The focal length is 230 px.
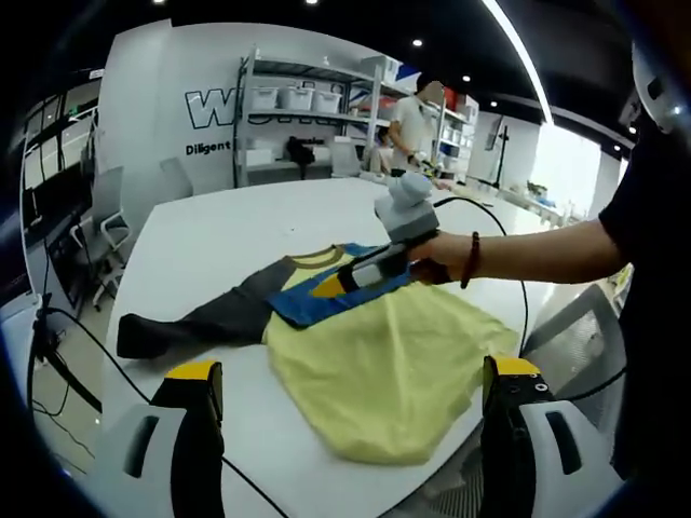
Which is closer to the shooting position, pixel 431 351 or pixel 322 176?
pixel 431 351

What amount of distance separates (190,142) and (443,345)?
9.043 feet

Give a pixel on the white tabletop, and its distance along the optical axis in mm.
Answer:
(205, 231), 559 mm

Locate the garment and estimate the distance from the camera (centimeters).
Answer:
(378, 362), 27.7 centimeters

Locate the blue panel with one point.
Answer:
[309, 299]

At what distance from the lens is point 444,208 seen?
984mm

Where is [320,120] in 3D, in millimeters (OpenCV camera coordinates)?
(-405, -1844, 2646)

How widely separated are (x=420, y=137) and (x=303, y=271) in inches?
62.18

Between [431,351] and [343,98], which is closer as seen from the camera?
[431,351]

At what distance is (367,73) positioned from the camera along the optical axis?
2356mm

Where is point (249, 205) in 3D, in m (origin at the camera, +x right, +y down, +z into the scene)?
(-0.368, -0.193, 0.768)

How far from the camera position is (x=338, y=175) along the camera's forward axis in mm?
2153

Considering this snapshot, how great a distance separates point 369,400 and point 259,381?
0.436ft

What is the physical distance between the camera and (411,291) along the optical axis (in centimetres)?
41.8

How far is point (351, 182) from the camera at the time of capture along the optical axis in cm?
123.7

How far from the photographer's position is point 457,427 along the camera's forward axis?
0.626ft

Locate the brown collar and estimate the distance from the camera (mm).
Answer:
(312, 256), 494 mm

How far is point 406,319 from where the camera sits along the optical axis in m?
0.351

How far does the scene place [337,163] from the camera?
7.138ft

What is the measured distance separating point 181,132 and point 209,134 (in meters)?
0.345

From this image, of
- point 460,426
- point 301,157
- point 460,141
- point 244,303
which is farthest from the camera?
point 460,141
